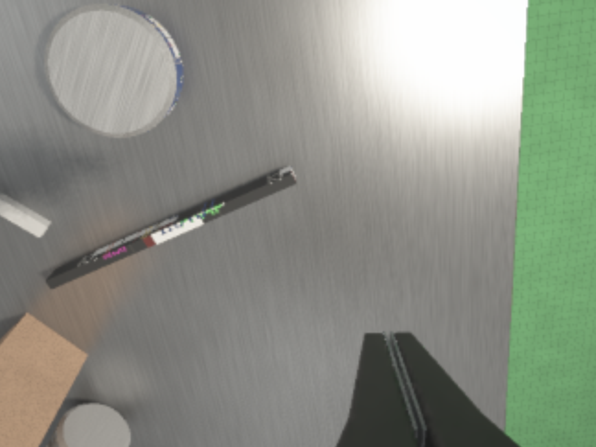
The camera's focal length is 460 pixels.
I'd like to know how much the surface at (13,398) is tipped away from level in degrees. 90
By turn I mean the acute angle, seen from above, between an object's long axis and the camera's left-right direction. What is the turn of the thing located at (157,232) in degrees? 23
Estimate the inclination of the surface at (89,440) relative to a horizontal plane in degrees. 90
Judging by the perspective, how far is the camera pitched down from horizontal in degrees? 66
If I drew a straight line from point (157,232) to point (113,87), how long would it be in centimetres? 11.4
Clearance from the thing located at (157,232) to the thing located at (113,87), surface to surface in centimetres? 7.3
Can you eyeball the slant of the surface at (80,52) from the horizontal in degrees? 0
